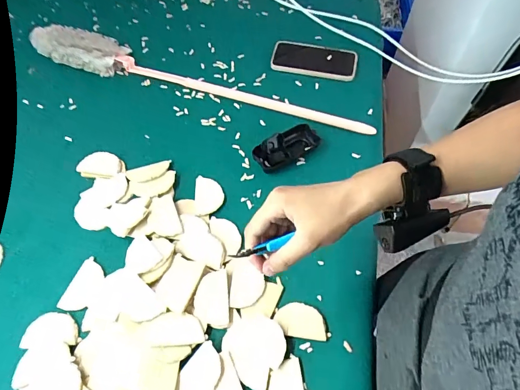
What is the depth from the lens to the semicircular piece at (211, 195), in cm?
57.2
